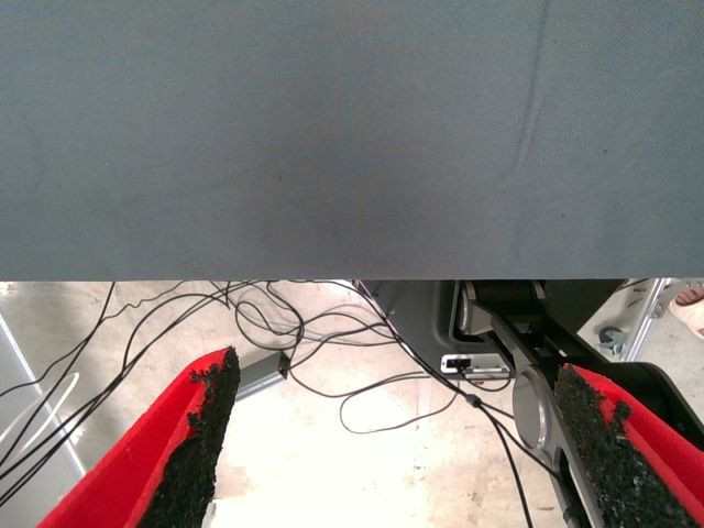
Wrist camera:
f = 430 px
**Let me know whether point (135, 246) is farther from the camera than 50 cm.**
no

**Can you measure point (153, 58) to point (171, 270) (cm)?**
11.6 cm

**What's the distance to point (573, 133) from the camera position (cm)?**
22.0 cm

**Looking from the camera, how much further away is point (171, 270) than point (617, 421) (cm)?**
18.1 cm

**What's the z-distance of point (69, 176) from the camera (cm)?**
22.6 cm

